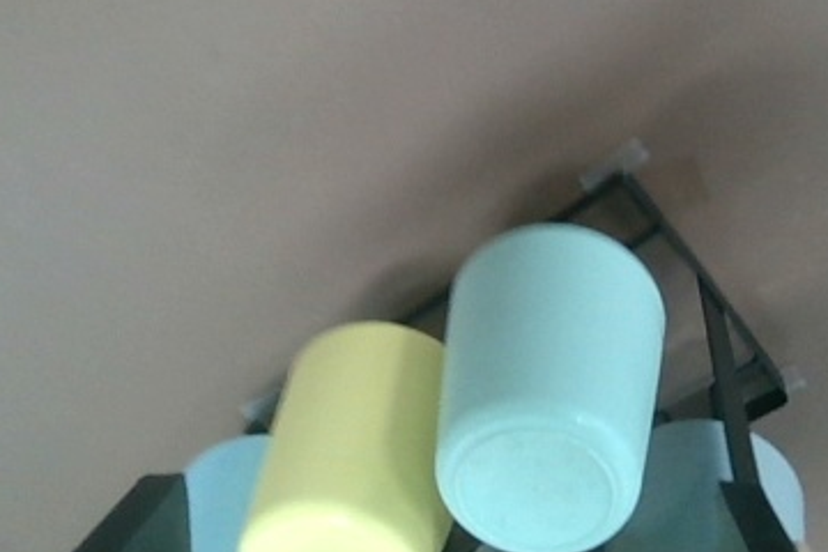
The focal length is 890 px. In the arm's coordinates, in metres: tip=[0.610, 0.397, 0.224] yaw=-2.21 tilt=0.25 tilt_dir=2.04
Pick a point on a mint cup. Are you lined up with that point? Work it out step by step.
Mint cup: at (548, 392)
Going straight down, the gripper lands at: (524, 232)
Error right in the image ≈ 0.011 m
Error up in the image ≈ -0.023 m
Image right, in the arm's axes = (cos(yaw), sin(yaw)) = (cos(-2.21), sin(-2.21)) = (-0.597, -0.803)
Image up, in the arm's axes = (-sin(yaw), cos(yaw)) = (0.803, -0.597)
Move = error right * image right + error up * image up = 0.011 * (-0.597, -0.803) + (-0.023) * (0.803, -0.597) = (-0.025, 0.005) m
Target = tip + move = (0.610, 0.397) + (-0.025, 0.005) = (0.585, 0.402) m
Length of the move = sqrt((-0.025)^2 + 0.005^2) = 0.025 m
Lined up (within 0.02 m)? 0.025 >= 0.02, so no
